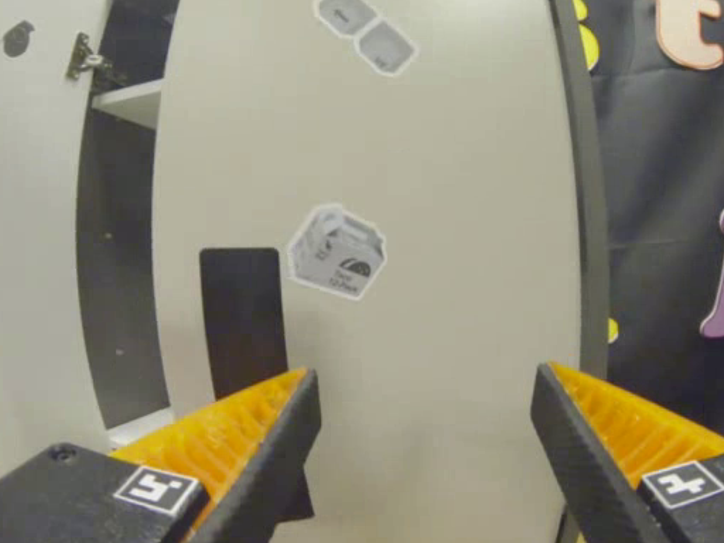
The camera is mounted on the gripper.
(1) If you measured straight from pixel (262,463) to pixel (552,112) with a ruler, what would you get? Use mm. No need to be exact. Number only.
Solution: 286
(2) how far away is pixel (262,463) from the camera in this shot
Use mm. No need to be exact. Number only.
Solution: 106
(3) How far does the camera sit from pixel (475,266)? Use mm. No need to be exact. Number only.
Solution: 277
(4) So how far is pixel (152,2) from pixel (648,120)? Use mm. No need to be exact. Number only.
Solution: 849
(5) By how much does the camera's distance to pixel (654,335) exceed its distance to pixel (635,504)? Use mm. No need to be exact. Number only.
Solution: 641
